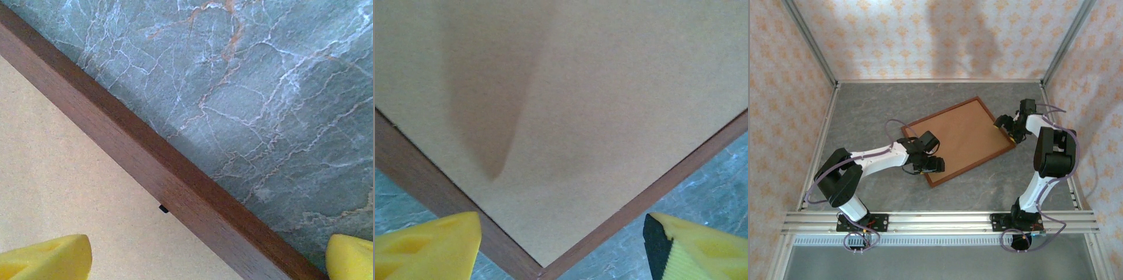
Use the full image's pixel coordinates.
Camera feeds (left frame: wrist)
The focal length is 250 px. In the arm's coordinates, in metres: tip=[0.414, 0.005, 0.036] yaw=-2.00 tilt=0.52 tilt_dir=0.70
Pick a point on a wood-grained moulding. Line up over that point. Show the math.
Wood-grained moulding: pixel (147, 167)
Going straight down, the gripper lands at: (215, 240)
Offset right in the image ≈ -0.030 m
Offset up in the image ≈ 0.026 m
Image right, in the arm's axes = (cos(yaw), sin(yaw)) = (cos(-2.00), sin(-2.00)) = (-0.416, -0.909)
Image up, in the arm's axes = (-sin(yaw), cos(yaw)) = (0.909, -0.416)
Move = offset right × image right + offset up × image up = -0.030 × (-0.416, -0.909) + 0.026 × (0.909, -0.416) = (0.036, 0.016) m
Target = tip + move = (0.414, 0.005) + (0.036, 0.016) = (0.450, 0.021) m
Distance to move = √(0.036² + 0.016²) = 0.039 m
Lined up before moving (within 0.02 m)? 0.039 ≥ 0.02, so no
